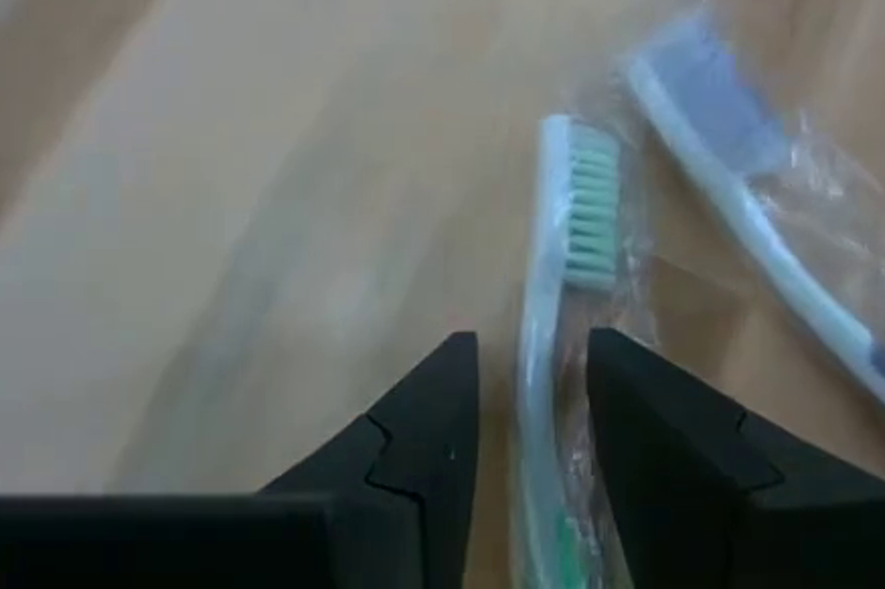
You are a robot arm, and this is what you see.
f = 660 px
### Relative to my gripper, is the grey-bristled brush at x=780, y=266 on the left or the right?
Hmm, right.

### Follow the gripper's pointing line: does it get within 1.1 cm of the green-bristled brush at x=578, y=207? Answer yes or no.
no

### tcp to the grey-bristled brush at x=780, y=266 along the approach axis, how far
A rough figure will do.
The grey-bristled brush at x=780, y=266: 1 cm.

